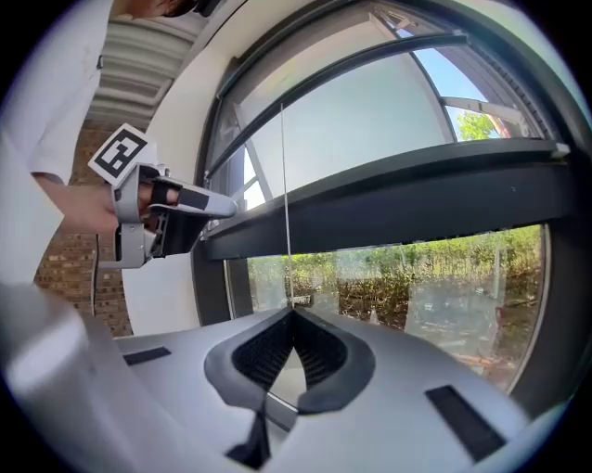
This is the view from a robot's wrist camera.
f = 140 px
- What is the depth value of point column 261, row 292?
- Approx. 21 in
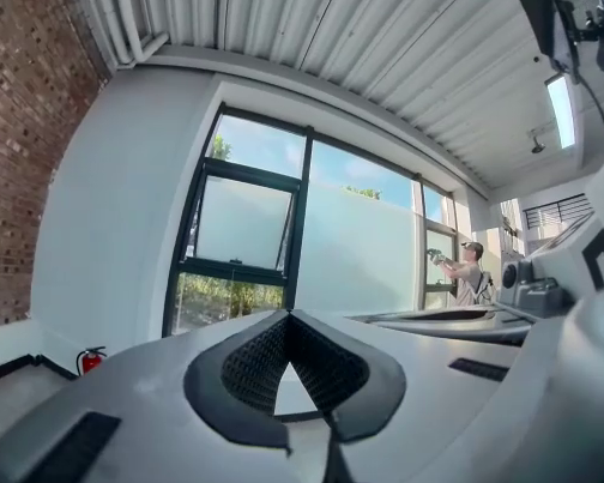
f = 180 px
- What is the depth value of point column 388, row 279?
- Approx. 76 in
